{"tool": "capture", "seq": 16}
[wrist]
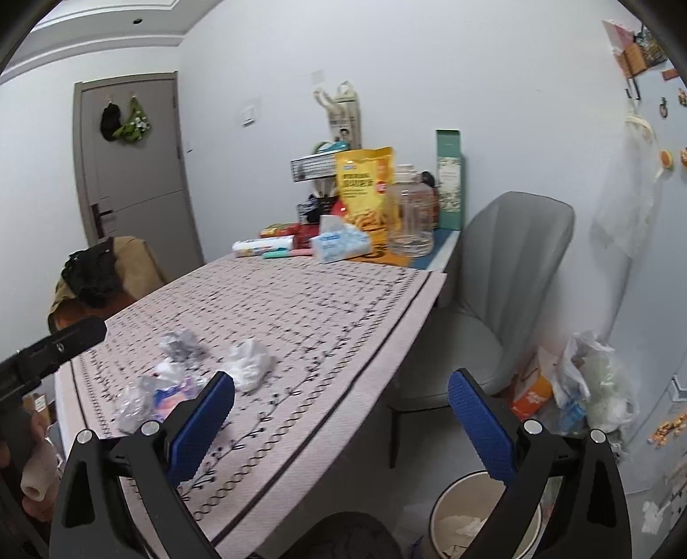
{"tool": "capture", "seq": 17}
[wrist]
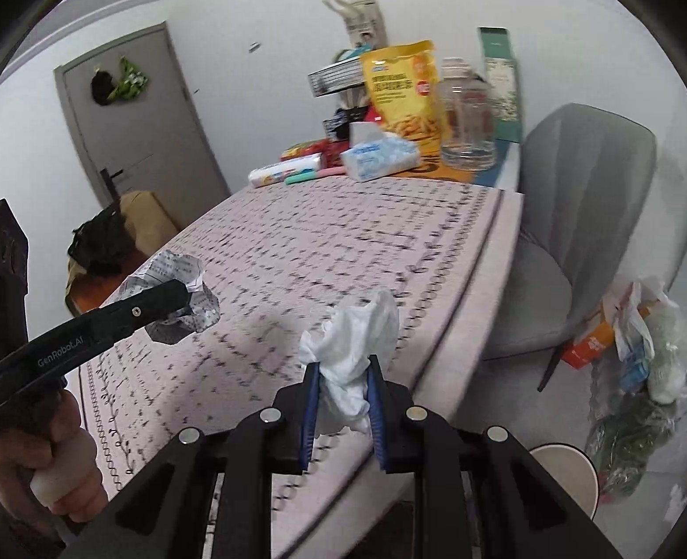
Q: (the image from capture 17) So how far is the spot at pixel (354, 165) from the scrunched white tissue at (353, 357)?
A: The direct distance between the spot at pixel (354, 165) and the scrunched white tissue at (353, 357) works out to 44.7cm.
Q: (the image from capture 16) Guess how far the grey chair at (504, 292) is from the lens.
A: Measured from the camera, the grey chair at (504, 292) is 76.0cm away.
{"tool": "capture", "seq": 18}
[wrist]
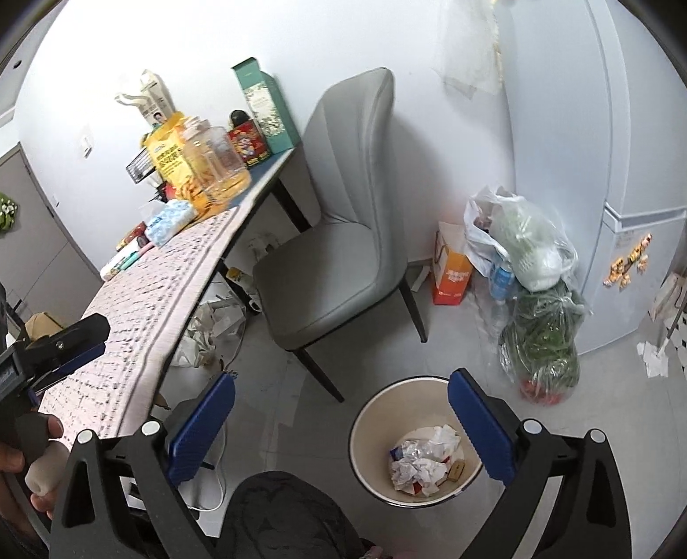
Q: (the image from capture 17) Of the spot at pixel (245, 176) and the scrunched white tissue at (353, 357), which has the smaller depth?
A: From the camera's viewpoint, the closer of the spot at pixel (245, 176) and the scrunched white tissue at (353, 357) is the scrunched white tissue at (353, 357).
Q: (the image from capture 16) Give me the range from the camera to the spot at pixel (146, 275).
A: Along the camera's viewing axis, the spot at pixel (146, 275) is 77.0cm out.
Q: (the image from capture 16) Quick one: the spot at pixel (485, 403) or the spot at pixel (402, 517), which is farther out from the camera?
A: For the spot at pixel (402, 517) versus the spot at pixel (485, 403), the deeper object is the spot at pixel (402, 517).
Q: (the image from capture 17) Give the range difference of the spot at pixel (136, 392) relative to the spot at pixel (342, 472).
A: Relative to the spot at pixel (342, 472), the spot at pixel (136, 392) is further back by 8.4cm.
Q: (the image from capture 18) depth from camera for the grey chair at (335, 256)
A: The distance from the camera to the grey chair at (335, 256) comes out to 78.5cm.
